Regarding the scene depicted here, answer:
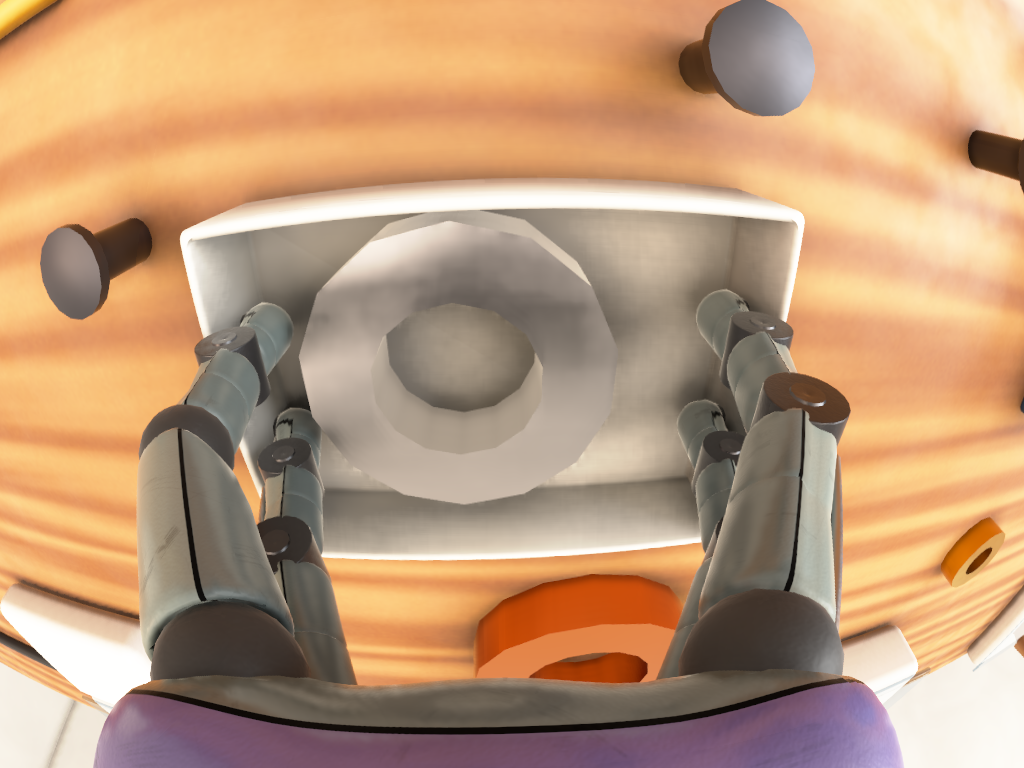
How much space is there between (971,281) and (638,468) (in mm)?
173

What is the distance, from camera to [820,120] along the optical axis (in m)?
0.115

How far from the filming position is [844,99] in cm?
11.0

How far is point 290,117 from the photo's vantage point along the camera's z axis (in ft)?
0.366

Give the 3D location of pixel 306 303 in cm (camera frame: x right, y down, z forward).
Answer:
(-6.2, -2.4, 13.7)

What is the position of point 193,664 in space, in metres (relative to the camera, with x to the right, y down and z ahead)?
(-0.031, 0.028, 0.035)

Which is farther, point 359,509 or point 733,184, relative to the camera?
point 359,509

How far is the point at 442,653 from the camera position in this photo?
24.4 cm

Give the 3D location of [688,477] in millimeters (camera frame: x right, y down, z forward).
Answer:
(68, 36, 177)

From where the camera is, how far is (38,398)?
151 mm

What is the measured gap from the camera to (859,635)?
0.956 ft

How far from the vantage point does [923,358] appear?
16.0 cm

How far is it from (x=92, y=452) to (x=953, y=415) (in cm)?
42.3

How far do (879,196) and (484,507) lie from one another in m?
0.179

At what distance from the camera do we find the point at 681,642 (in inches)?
3.07

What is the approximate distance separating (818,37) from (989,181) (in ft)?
0.351

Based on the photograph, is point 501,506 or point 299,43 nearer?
point 299,43

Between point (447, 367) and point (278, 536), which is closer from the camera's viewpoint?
point (278, 536)

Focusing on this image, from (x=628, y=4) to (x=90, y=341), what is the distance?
0.217m

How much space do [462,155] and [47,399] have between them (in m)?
0.213

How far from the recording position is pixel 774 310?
11.3 centimetres
